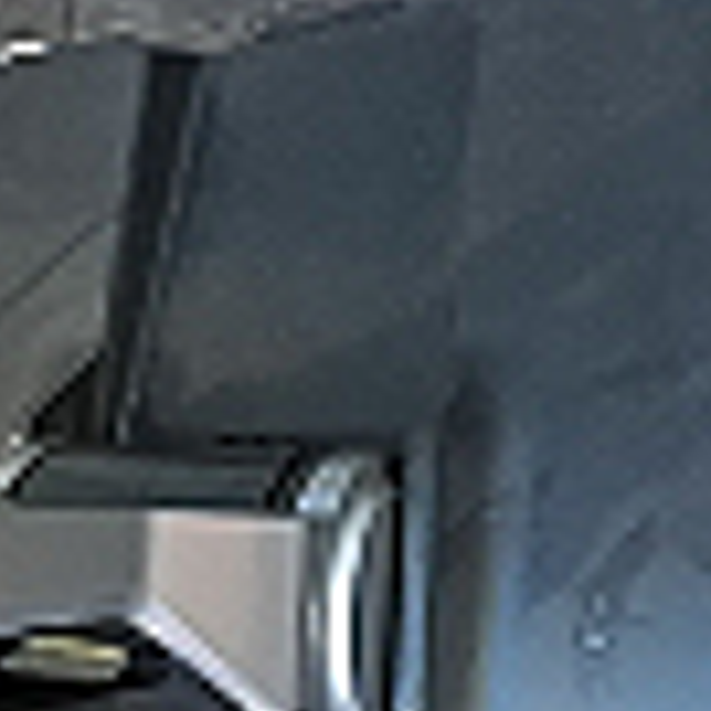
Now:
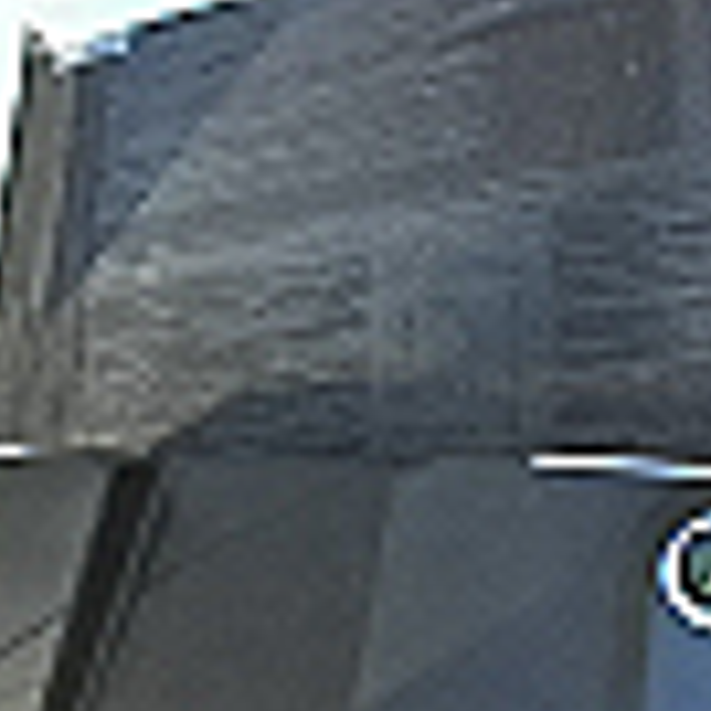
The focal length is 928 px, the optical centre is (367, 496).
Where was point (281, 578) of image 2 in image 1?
[354, 150]
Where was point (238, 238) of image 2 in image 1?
out of view
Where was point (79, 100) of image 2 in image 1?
out of view
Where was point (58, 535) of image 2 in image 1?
[97, 128]
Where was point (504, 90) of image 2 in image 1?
out of view
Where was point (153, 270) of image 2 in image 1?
out of view
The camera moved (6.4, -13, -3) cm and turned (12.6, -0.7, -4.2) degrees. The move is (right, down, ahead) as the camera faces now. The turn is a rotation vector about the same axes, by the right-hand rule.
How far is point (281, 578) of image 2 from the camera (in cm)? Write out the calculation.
Match in image 1: (354, 150)
Lens distortion: small
Corrected for the turn = (354, 150) rotated by (-12.6, 0.7, 4.2) degrees = (383, 368)
Shift in y = 368 − 578 = -210 px
Pixels from centre = 368 − 496 = -128 px
Depth = (focal length × move down − pixels from centre × move ahead) / shift = (928 × (-13) − (-128) × (-3)) / (-210) = (-12064 − 384) / (-210) = -12448 / (-210) = 59.3 cm
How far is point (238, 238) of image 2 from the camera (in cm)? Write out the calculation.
Match in image 1: out of view, so can't triangulate
Depth by eye ≈ 98.6 cm
